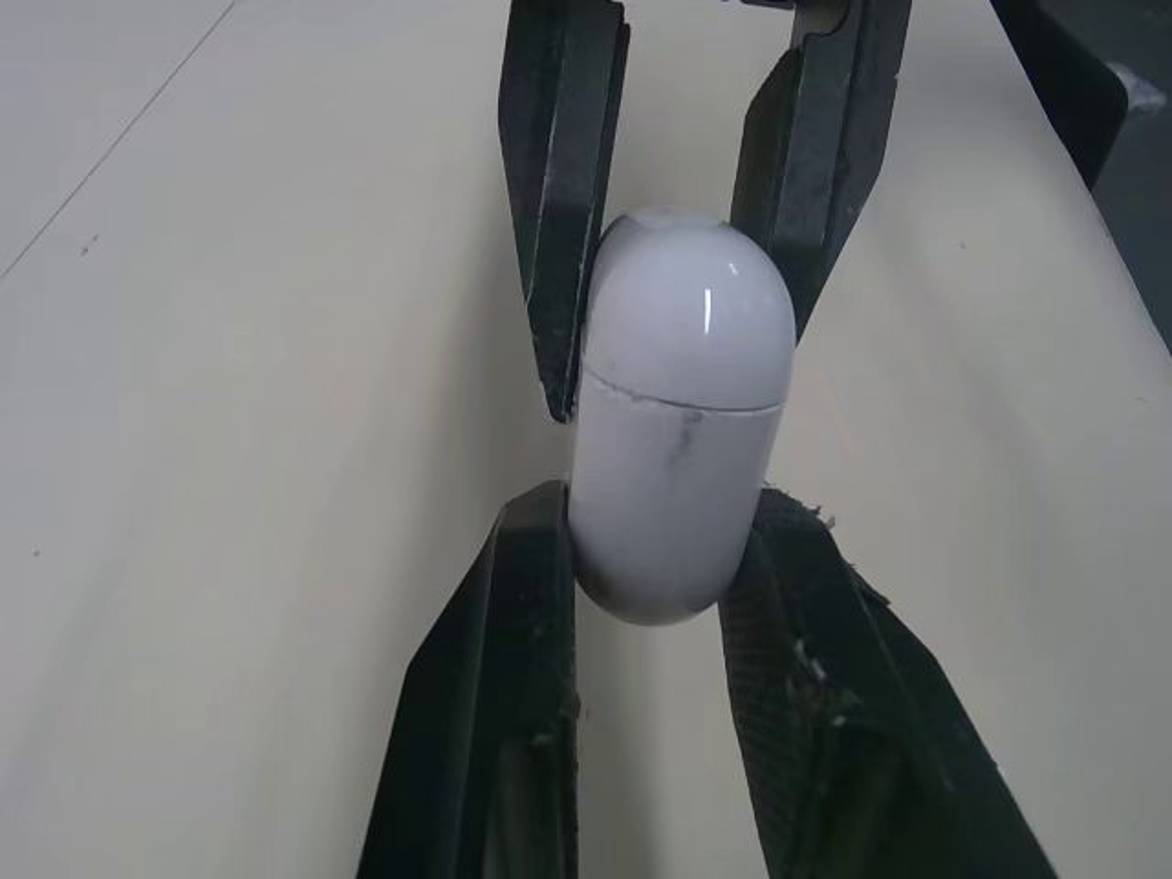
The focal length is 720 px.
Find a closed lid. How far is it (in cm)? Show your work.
Position in the image: (687, 304)
Opposite edges: (591, 299), (794, 319)
Apparent span = sqrt((794 - 591)^2 + (319 - 299)^2) = 204 px
True span ≈ 2.0 cm
Depth = focal length * true span / apparent span = 720 * 2.0 / 204 = 7.1 cm
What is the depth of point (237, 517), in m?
0.19
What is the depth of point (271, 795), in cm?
14.6
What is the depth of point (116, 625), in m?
0.17
